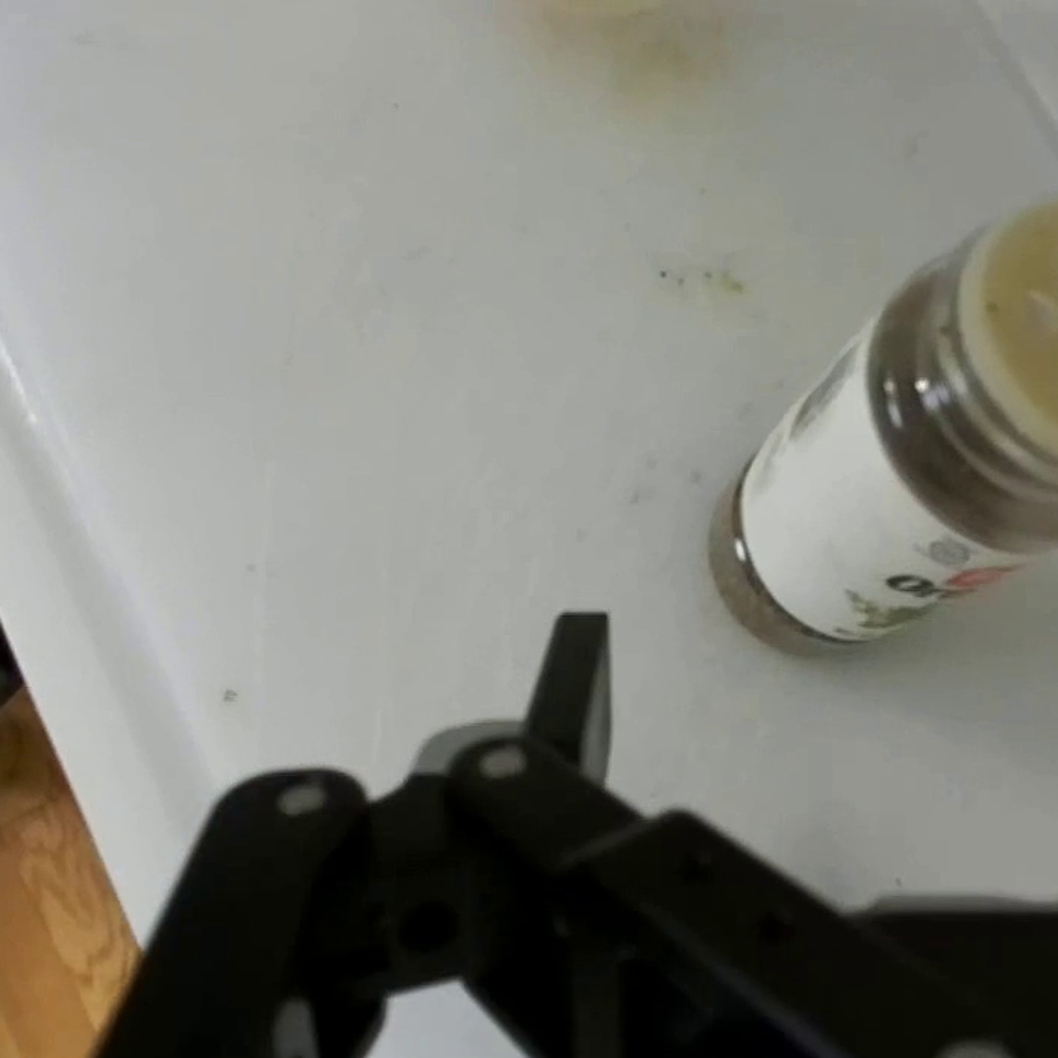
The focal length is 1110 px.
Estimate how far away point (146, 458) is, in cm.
21.2
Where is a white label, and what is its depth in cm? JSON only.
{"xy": [858, 555], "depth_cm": 17.9}
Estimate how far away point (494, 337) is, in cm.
23.6
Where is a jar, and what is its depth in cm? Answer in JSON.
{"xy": [1020, 396], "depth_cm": 13.8}
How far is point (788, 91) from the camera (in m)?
0.28
